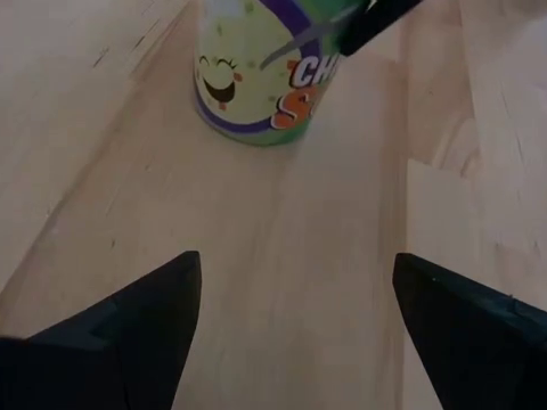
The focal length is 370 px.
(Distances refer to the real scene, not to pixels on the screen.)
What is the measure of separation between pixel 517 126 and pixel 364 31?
171mm

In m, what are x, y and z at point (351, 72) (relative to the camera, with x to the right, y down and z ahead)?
(0.047, -0.079, 0.220)

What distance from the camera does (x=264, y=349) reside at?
0.424 feet

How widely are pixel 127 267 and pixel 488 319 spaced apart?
111 mm

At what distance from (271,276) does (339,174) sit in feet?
0.207

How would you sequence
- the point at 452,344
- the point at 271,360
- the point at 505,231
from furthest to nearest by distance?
the point at 505,231
the point at 271,360
the point at 452,344

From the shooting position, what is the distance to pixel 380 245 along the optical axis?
0.164m

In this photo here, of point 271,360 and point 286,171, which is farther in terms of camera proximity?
point 286,171

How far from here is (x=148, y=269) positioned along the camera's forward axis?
13.2 centimetres

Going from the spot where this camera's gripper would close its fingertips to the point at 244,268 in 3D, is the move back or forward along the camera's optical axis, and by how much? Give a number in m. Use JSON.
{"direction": "forward", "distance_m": 0.033}

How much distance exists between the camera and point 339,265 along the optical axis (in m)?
0.154

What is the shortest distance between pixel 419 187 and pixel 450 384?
4.87 inches

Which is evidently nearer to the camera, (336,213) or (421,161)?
(336,213)

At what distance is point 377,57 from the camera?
236 mm

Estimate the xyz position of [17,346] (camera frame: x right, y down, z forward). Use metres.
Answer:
(-0.027, 0.015, 0.038)

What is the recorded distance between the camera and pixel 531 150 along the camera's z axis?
0.230m

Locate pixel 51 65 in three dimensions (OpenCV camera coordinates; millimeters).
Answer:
(-100, -63, 164)

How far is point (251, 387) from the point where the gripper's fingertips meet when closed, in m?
0.046

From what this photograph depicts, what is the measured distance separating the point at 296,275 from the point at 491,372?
8.5 cm

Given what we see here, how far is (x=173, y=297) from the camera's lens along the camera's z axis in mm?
81

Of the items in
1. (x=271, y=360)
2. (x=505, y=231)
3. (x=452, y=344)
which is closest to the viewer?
(x=452, y=344)

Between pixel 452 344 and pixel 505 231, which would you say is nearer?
pixel 452 344

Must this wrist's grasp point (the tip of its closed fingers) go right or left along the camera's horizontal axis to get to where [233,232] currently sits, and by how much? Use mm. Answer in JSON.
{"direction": "left", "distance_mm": 25}

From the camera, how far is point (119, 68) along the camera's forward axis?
17.4cm

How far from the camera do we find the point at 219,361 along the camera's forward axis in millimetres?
123

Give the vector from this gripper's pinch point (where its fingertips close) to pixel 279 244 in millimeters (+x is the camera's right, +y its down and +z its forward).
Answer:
(-7, -4, 42)

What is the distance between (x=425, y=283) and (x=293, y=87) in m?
0.088
